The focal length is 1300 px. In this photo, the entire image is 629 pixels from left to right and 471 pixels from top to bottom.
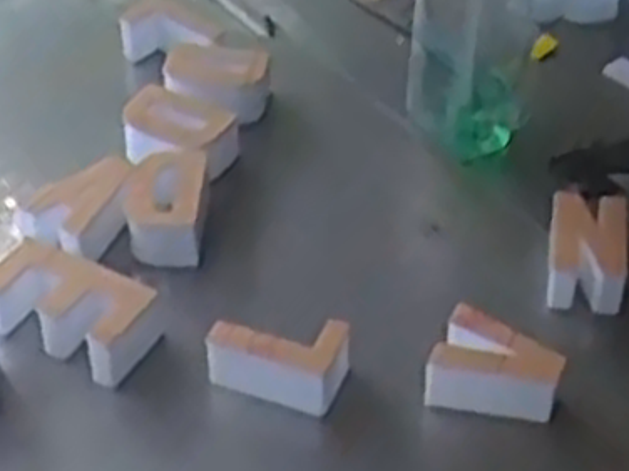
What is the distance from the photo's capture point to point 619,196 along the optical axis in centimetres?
102.2

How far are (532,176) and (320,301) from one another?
224mm

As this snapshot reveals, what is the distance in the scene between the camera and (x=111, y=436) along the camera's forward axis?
874 mm

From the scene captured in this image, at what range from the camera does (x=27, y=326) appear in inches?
36.57

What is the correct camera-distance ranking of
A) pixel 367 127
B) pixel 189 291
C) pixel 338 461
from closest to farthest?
1. pixel 338 461
2. pixel 189 291
3. pixel 367 127

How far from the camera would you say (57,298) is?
92.7cm

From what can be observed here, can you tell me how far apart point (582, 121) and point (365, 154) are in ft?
0.731

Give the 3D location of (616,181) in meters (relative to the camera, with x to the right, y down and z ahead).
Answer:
(0.251, -0.045, 1.070)

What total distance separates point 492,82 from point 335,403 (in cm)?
34.1

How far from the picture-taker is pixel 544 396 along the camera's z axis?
2.852 feet

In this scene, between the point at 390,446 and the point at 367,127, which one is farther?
the point at 367,127

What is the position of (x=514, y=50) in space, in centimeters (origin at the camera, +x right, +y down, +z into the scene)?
(16.7, -15.5, 107.8)

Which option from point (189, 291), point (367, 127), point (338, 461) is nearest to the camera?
point (338, 461)

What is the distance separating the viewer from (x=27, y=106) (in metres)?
1.303

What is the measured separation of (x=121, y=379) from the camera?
2.946 feet

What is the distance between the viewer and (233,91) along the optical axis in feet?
3.589

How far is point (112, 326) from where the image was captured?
89.0cm

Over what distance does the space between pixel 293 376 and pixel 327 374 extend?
2.4cm

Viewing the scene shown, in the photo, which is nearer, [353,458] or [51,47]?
[353,458]

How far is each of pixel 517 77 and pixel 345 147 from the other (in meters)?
0.159

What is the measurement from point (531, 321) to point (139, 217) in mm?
300

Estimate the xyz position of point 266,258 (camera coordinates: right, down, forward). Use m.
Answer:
(-0.038, 0.018, 1.056)

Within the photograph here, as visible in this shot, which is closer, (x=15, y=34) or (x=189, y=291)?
(x=189, y=291)
